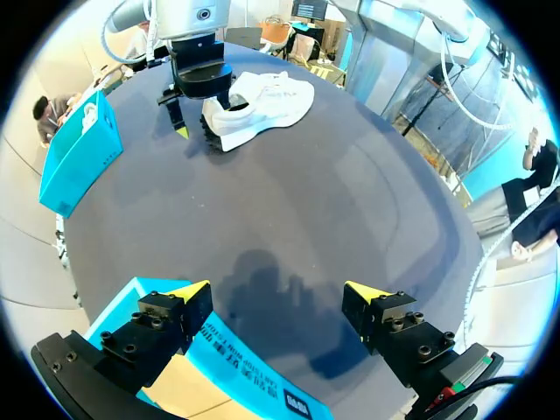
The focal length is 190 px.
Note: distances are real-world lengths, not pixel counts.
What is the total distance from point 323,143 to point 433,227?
0.343m

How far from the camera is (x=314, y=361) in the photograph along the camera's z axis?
0.236m

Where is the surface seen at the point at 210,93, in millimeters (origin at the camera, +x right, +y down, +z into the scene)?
(-84, -149, 181)

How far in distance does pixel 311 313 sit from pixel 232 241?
17.8 cm

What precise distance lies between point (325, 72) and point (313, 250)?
2508 mm

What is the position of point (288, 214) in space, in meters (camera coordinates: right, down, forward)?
(0.017, 0.001, 0.322)

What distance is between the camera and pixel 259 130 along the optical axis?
36.9 cm

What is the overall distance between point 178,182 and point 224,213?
127mm

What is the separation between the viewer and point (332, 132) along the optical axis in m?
0.399

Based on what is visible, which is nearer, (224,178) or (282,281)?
(282,281)

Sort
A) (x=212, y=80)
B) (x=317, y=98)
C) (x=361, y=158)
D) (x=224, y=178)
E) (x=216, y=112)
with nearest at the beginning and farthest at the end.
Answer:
(x=212, y=80) → (x=216, y=112) → (x=224, y=178) → (x=361, y=158) → (x=317, y=98)

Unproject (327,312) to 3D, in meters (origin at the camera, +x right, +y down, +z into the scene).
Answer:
(0.082, 0.163, 0.269)

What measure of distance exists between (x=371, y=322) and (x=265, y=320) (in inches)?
9.18

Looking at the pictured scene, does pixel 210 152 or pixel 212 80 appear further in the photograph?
pixel 210 152

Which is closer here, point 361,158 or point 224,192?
point 224,192

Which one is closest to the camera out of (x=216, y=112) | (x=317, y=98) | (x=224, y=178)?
(x=216, y=112)

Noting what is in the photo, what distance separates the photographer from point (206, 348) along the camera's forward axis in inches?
6.00

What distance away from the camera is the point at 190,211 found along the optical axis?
31.4 cm

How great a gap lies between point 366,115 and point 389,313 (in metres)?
0.544

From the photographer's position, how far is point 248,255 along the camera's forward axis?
29.4 centimetres

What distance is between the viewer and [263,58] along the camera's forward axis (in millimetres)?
536

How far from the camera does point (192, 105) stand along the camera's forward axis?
41.6 centimetres

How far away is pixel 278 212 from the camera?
32.3 centimetres
